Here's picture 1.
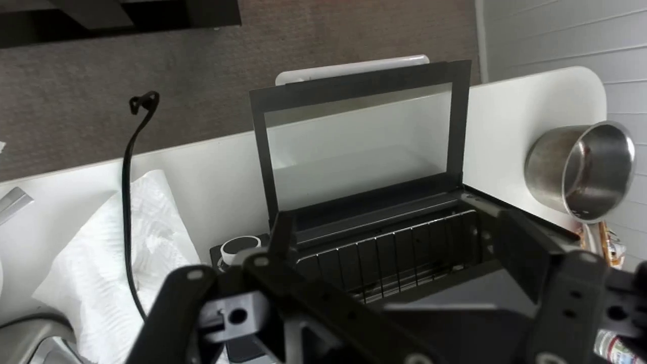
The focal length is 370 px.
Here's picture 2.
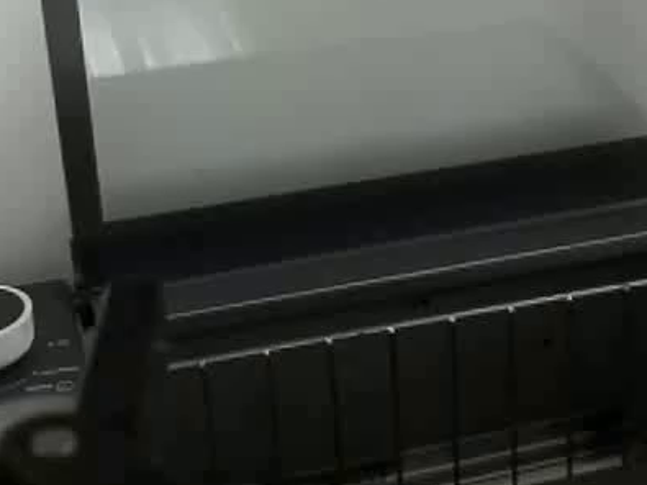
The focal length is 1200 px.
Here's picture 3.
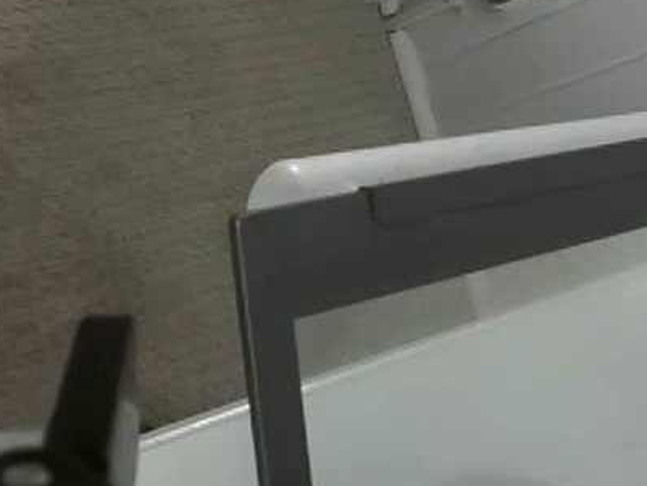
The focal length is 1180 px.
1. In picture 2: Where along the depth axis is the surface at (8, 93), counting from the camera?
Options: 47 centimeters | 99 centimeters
47 centimeters
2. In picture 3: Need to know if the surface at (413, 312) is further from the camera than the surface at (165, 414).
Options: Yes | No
No
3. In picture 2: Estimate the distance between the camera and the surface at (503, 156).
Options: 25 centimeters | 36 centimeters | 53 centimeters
53 centimeters
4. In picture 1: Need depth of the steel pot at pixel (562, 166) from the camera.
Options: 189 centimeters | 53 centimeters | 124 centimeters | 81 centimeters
53 centimeters
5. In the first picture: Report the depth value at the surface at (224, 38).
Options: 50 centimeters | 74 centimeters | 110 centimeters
110 centimeters
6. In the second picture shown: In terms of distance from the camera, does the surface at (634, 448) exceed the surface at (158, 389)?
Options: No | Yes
Yes
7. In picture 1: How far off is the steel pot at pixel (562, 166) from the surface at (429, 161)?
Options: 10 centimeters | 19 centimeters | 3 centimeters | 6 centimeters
19 centimeters
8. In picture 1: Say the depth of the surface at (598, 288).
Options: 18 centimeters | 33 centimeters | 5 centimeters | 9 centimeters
9 centimeters
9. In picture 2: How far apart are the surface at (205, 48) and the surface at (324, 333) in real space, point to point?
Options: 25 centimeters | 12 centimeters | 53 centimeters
12 centimeters
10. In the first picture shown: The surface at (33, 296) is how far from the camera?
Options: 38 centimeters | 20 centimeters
38 centimeters
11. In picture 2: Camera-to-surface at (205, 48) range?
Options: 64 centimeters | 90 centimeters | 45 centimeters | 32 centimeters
45 centimeters
